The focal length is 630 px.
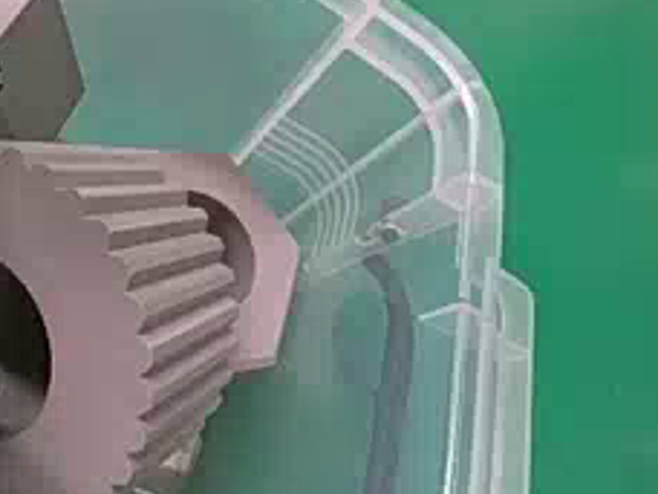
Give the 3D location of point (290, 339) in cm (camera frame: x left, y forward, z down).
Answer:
(1.5, 22.8, 3.4)

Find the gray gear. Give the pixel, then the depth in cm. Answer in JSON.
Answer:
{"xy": [93, 339], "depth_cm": 13.9}

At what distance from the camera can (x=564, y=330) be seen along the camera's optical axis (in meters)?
0.417

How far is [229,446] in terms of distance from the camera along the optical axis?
229 millimetres

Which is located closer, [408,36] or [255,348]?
[408,36]

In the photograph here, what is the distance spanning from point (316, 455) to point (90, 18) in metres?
0.163

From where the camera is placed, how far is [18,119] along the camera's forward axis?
18.7 centimetres

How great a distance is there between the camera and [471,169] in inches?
7.38

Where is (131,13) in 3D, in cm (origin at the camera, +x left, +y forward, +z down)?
(6.7, 20.3, -7.9)

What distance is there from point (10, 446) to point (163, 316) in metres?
0.052

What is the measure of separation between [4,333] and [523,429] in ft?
0.498

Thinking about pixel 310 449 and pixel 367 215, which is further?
pixel 367 215

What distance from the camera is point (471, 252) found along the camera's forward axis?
17.4cm

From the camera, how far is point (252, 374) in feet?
0.787

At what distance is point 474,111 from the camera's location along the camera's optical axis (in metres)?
0.197

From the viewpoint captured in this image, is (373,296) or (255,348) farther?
(255,348)

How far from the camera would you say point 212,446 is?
240 millimetres

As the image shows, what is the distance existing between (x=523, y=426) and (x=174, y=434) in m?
0.089
